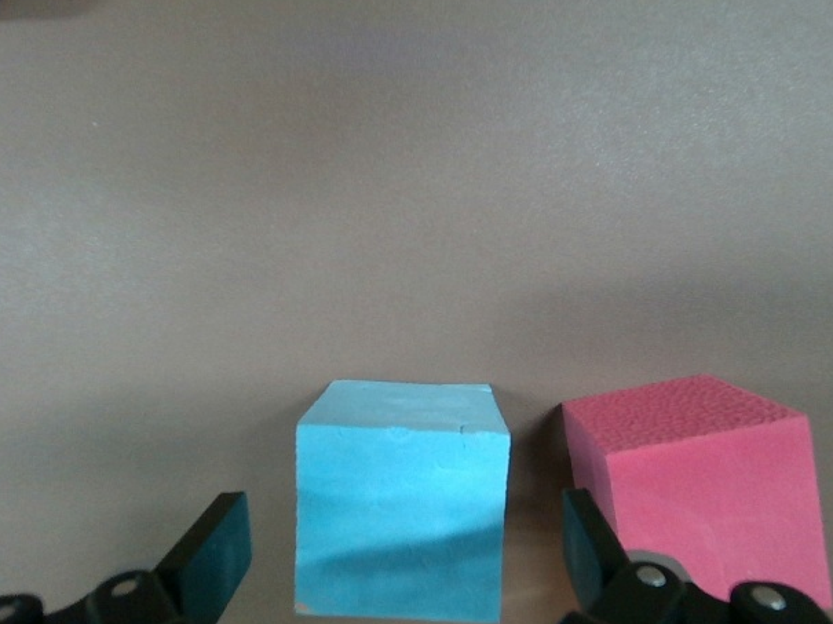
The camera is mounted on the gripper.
Vertical offset of the red block at column 697, row 466 w.r.t. gripper axis, gripper frame. (Unit: millimetres) Roughly is fine.
up by 14

Is the red block at column 697, row 466 located on the left relative to the gripper in this image?
no

From the tips of the fingers, how far is it to the light blue block at column 401, row 463 (millimetres)? Roughly is fine.
18

